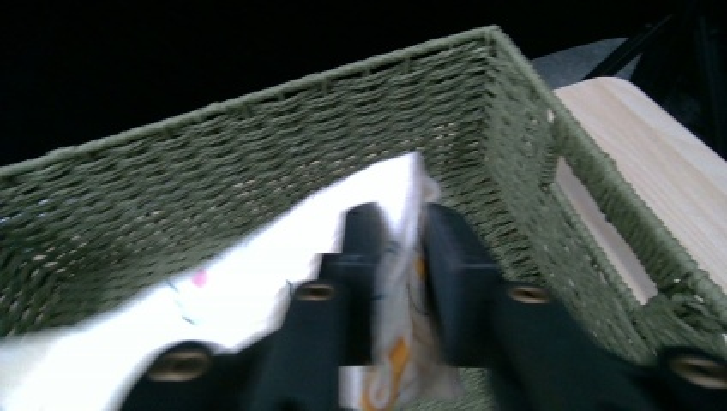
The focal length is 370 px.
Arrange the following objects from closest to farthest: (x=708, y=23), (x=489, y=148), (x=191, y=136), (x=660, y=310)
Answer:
(x=660, y=310) → (x=191, y=136) → (x=489, y=148) → (x=708, y=23)

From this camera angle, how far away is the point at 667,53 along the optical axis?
3.256ft

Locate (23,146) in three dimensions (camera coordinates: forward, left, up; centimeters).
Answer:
(80.3, 73.7, 12.8)

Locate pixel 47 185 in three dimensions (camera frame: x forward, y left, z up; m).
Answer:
(0.242, 0.207, 0.013)

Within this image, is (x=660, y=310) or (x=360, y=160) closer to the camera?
(x=660, y=310)

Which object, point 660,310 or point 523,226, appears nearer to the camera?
point 660,310

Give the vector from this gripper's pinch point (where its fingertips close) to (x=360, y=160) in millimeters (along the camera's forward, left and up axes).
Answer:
(176, 10, 41)

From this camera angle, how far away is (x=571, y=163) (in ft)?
0.60

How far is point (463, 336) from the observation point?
0.246 ft

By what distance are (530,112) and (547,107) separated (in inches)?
0.75

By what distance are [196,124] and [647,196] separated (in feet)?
1.08

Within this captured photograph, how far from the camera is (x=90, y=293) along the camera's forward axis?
0.30 meters

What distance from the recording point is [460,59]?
0.798 ft

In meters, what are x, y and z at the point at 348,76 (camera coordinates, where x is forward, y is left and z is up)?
(0.237, 0.009, 0.082)

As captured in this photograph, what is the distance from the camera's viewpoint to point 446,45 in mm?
235

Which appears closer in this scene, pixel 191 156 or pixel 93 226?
pixel 191 156

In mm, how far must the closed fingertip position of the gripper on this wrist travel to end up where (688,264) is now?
110

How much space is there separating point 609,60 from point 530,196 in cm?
110.2

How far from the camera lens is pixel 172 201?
0.908 ft

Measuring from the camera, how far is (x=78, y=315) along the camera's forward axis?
295mm

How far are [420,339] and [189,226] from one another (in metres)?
0.26

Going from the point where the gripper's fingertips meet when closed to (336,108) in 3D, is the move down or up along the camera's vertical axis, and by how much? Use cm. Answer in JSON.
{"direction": "up", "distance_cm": 7.1}

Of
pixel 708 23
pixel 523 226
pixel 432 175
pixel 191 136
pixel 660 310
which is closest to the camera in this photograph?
pixel 660 310

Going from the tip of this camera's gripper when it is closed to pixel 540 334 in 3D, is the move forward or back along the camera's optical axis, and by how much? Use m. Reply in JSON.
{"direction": "back", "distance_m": 0.055}

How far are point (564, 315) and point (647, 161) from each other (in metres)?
0.32

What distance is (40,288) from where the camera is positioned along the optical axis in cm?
29.3

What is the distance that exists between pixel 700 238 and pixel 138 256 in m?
0.43
